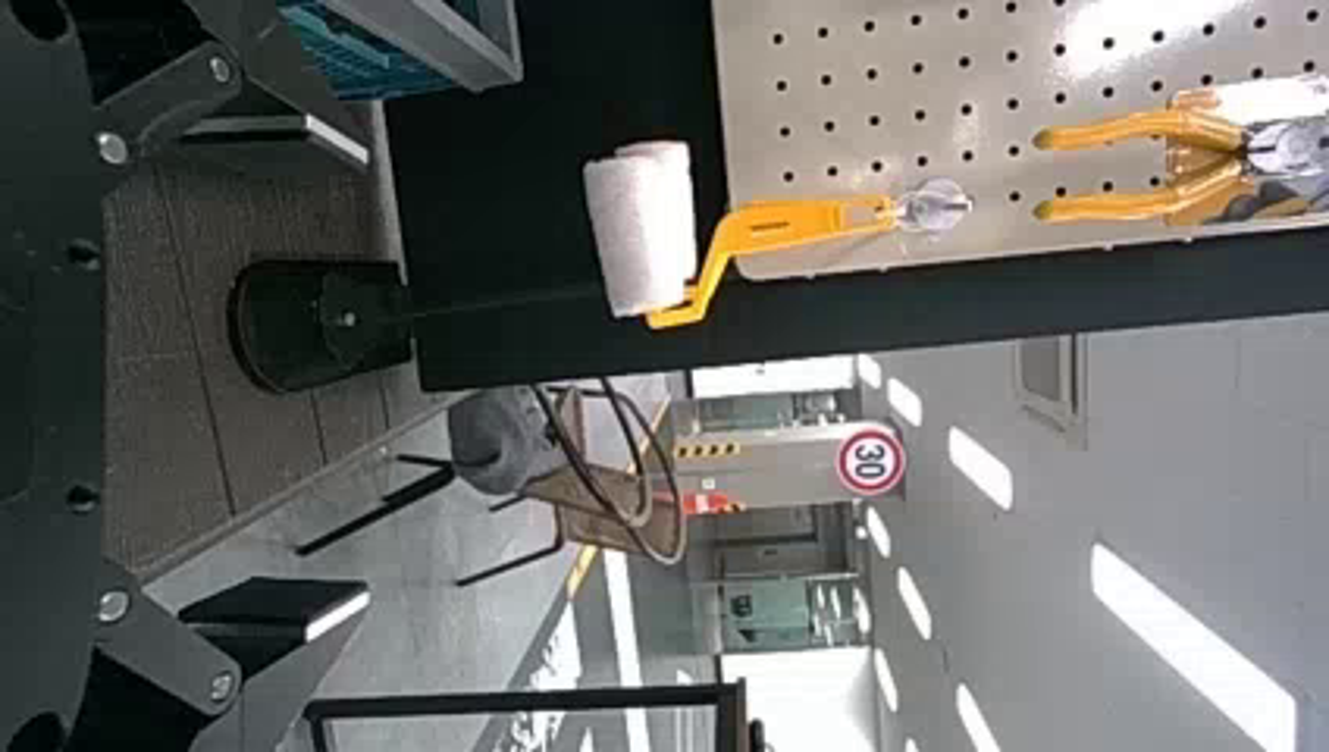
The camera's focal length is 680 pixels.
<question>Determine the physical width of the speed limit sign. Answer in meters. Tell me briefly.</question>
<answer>Roughly 0.458 meters.</answer>
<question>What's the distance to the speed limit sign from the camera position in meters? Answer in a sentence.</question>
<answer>That's 4.752 meters.</answer>
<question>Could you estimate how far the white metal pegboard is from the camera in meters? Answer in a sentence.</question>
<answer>It's 0.442 meters away.</answer>
